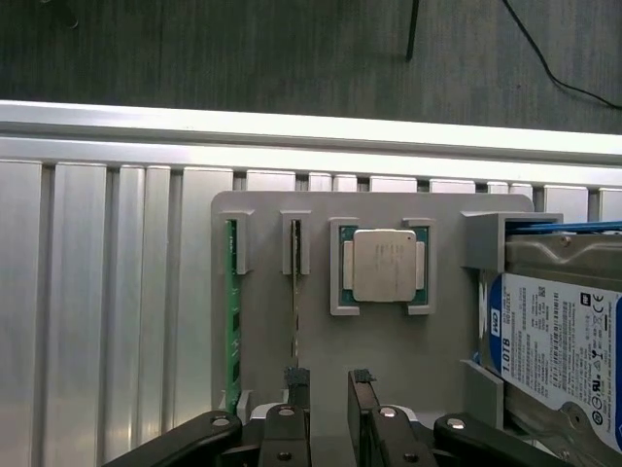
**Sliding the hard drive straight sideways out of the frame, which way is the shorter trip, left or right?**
Right

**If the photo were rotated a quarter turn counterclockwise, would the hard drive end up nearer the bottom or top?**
Top

